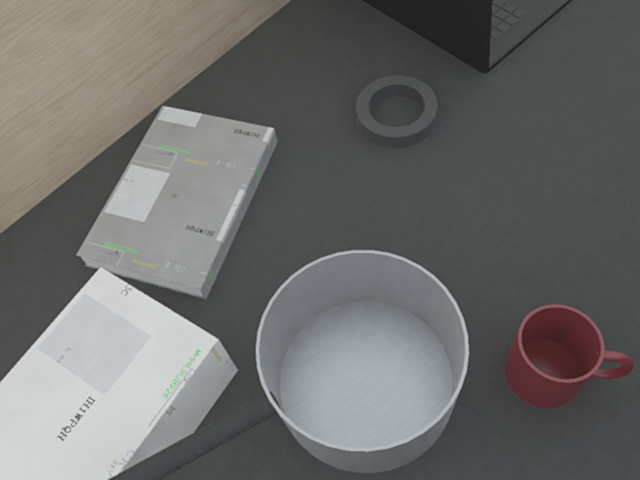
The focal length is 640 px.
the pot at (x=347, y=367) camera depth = 28 inches
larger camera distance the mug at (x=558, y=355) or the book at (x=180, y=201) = the book
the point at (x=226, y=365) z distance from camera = 27 inches
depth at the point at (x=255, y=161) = 33 inches
